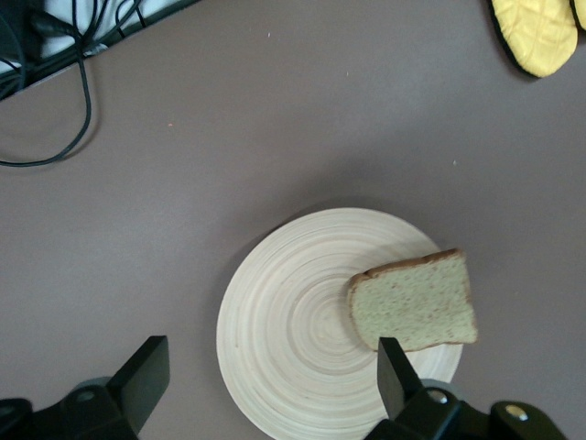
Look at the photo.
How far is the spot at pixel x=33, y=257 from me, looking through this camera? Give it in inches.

16 in

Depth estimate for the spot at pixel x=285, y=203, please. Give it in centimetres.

44 cm

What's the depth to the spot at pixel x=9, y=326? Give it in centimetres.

40 cm

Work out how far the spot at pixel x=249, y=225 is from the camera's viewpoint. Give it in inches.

17 in

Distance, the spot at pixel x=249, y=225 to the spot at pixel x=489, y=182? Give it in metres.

0.32 m

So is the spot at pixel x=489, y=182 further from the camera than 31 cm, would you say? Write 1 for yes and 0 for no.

1

